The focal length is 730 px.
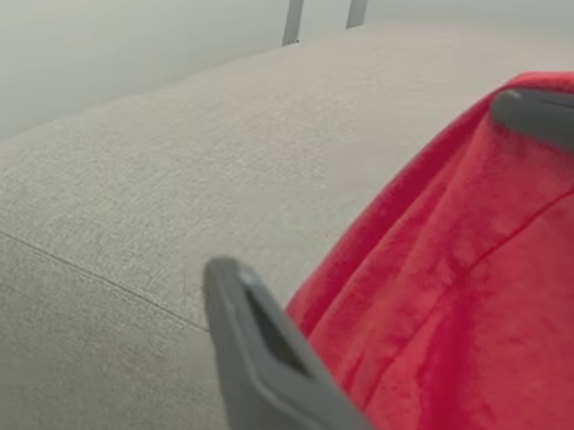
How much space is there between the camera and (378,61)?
853 mm

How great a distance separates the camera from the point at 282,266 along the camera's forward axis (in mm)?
428

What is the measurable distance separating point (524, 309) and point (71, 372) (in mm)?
291

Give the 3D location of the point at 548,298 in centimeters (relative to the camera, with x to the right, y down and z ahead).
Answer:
(6.7, 2.2, 21.4)

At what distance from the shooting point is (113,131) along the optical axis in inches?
23.19

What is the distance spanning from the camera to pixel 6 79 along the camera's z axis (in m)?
0.898

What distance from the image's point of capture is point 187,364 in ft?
1.294

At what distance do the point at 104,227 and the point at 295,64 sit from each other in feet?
1.413

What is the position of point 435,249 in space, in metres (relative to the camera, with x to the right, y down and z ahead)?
(0.040, 0.010, 0.220)

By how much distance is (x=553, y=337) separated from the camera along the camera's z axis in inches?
8.39

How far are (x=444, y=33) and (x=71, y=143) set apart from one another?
64.0cm

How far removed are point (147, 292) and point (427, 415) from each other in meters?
0.235

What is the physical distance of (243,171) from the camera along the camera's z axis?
527mm

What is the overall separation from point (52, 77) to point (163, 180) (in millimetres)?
555

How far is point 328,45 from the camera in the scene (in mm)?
945

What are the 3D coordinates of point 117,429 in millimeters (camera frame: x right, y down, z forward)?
(-97, 126, 413)

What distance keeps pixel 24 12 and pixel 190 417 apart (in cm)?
68.3

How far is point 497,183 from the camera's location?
22.0 cm
